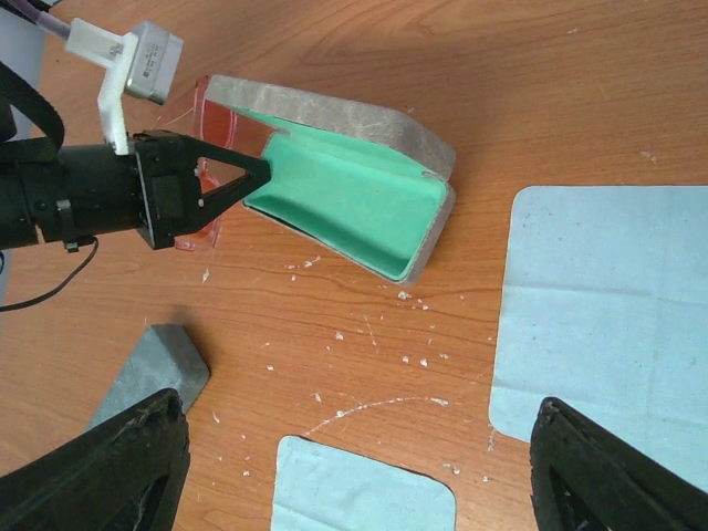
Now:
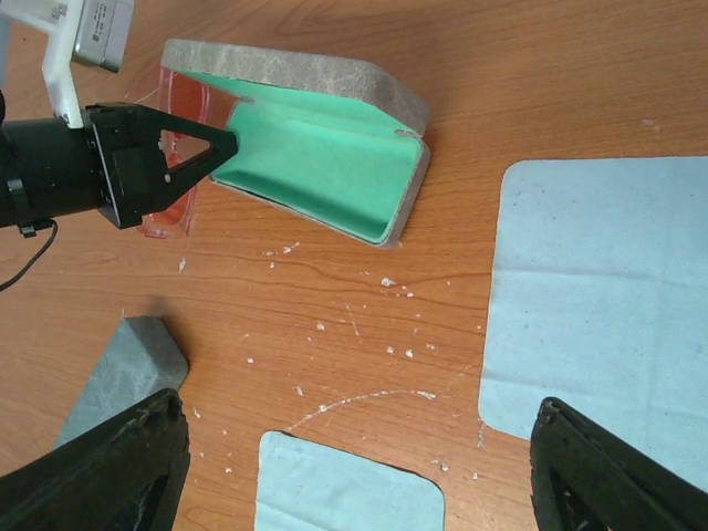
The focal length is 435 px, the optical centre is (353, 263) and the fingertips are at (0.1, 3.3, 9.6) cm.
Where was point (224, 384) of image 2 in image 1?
[243, 390]
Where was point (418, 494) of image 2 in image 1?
[430, 496]
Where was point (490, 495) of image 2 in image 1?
[499, 497]
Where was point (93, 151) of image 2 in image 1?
[135, 176]
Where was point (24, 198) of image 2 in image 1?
[71, 217]
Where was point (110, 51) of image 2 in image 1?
[157, 86]
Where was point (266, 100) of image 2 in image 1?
[300, 133]
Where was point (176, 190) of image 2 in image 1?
[208, 214]
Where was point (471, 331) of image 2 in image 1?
[483, 342]
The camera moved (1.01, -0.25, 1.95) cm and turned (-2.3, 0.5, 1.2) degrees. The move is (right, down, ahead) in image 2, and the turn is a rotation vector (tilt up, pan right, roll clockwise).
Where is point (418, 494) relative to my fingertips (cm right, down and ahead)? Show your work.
In image 1: (430, 496)
Lens distortion: small
Without the rotation = (430, 496) rotated by (2.3, -0.5, -1.2) degrees = (429, 472)
Disparity in y = 472 - 494 = -22 px
Pixels from centre = 472 - 263 = 209 px
Depth = (focal length * move down - pixels from centre * move ahead) / disparity = (435 * (-0.25) - 209 * 1.95) / (-22) = (-108.75 - 407.55) / (-22) = -516.3 / (-22) = 23.5 cm
Right of the camera = (x - centre x) * depth / focal length = (418 - 353) * 23.5 / 435 = 3.5 cm
Down from the camera = (y - centre y) * depth / focal length = (494 - 263) * 23.5 / 435 = 12.5 cm
Offset = (right, down, depth) - fingertips = (3.5, 12.5, 23.5) - (0.1, 3.3, 9.6) = (3.4, 9.2, 13.9) cm
Between the fingers? no
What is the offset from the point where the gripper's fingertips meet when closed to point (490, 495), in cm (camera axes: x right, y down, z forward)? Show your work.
In image 1: (499, 497)
Lens distortion: small
Without the rotation = (499, 497) rotated by (2.3, -0.5, -1.2) degrees = (496, 471)
Disparity in y = 471 - 495 = -24 px
Pixels from centre = 471 - 263 = 208 px
Depth = (focal length * move down - pixels from centre * move ahead) / disparity = (435 * (-0.25) - 208 * 1.95) / (-24) = (-108.75 - 405.6) / (-24) = -514.35 / (-24) = 21.4 cm
Right of the camera ~ 6.9 cm
Down from the camera ~ 11.5 cm
Offset = (right, down, depth) - fingertips = (6.9, 11.5, 21.4) - (0.1, 3.3, 9.6) = (6.8, 8.2, 11.8) cm
Between the fingers? no
